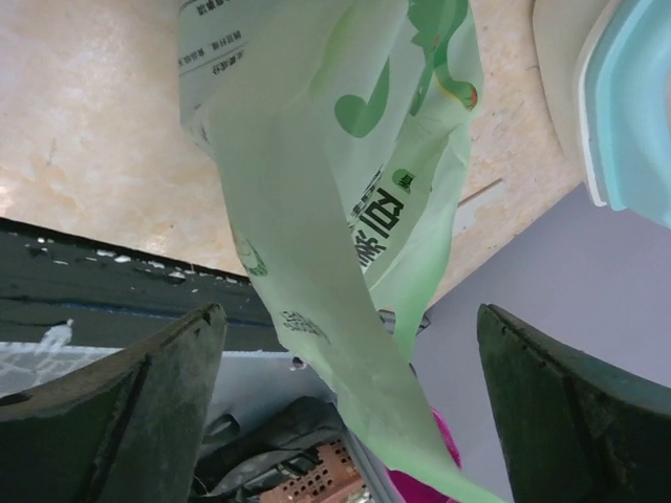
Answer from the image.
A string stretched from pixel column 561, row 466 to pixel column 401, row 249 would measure 18.3 cm.
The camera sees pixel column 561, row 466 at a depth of 8.6 cm.
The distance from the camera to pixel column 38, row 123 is 26.3 cm.
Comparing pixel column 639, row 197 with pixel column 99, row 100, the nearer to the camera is pixel column 99, row 100.
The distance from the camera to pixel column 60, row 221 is 32.1 cm.
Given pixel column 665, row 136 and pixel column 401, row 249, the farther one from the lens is pixel column 665, row 136.
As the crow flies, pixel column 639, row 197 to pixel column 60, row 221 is 59.2 cm.
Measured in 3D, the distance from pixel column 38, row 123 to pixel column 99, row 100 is 3.6 cm.
